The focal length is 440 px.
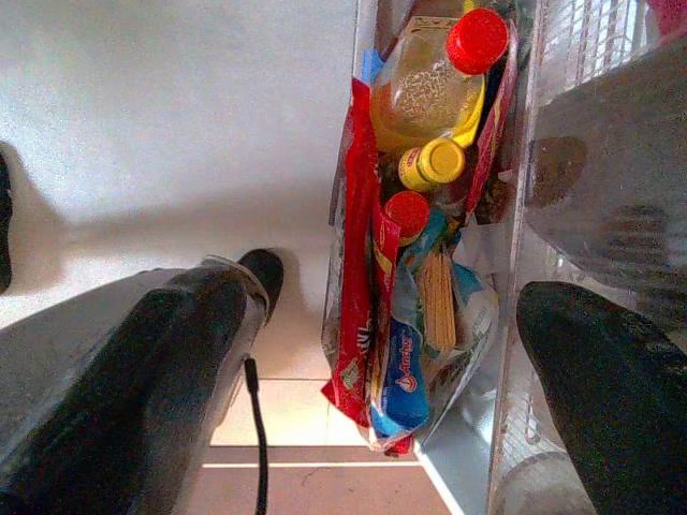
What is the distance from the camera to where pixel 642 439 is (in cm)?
6.4

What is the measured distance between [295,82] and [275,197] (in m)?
0.162

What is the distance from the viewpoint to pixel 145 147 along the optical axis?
59.2cm

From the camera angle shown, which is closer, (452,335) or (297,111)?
(452,335)

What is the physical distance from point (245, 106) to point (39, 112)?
0.884 feet

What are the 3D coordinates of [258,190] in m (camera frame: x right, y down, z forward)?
(-0.121, -0.087, 0.611)

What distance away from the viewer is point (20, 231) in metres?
0.593

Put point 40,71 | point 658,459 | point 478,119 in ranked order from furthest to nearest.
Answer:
point 40,71 → point 478,119 → point 658,459

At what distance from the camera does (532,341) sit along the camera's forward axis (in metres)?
0.096

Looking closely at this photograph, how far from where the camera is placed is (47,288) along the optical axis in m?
0.606

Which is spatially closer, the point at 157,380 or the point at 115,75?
the point at 157,380

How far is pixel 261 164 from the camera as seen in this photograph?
607mm

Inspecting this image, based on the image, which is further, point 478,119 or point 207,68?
point 207,68

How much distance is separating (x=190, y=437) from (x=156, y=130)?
596mm

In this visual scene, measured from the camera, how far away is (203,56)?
1.919 ft

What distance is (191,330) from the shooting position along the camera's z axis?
0.238 ft

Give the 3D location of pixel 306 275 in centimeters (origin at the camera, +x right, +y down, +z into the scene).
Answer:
(-5.5, 3.3, 63.4)

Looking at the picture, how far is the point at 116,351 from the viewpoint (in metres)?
0.063

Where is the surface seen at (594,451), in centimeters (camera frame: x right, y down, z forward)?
(4.3, 3.4, 7.5)

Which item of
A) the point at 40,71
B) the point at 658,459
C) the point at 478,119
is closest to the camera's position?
the point at 658,459

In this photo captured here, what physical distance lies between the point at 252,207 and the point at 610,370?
575 millimetres

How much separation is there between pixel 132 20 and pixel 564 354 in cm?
66.8

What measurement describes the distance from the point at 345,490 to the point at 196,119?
0.595 metres
